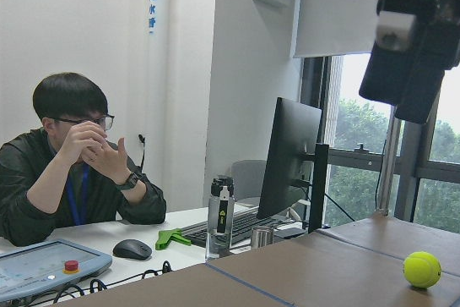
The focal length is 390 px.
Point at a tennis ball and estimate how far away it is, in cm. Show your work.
Position in the image: (420, 265)
Endpoints: (422, 251), (422, 287)
Span in pixels = 287 - 251 = 36 px
True span ≈ 6.7 cm
Distance from the camera = focal length * true span / span in pixels = 390 * 6.7 / 36 = 72.6 cm
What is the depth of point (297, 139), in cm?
116.6
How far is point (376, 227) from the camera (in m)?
1.199
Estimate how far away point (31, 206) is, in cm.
104.9
